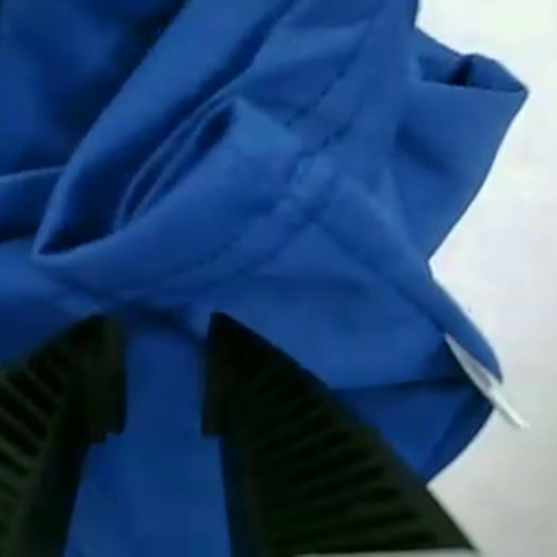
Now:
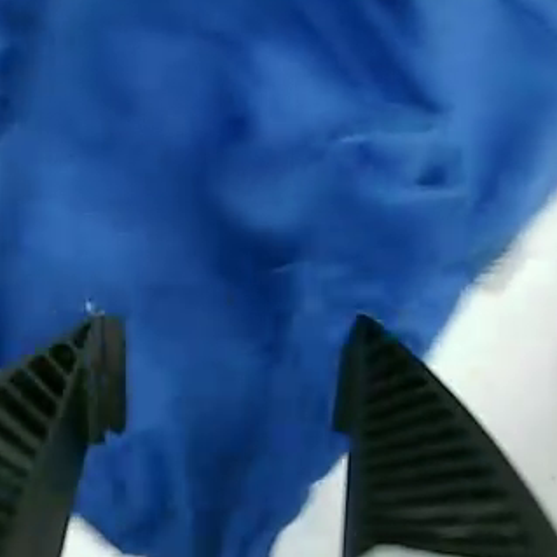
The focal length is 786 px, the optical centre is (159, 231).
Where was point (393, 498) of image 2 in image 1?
on the gripper
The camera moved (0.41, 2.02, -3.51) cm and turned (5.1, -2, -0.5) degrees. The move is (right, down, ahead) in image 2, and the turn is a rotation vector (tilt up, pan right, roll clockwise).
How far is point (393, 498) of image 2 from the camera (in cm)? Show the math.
Same point in image 1: it moves with the camera, so can't triangulate
Depth by eye ≈ 8.8 cm
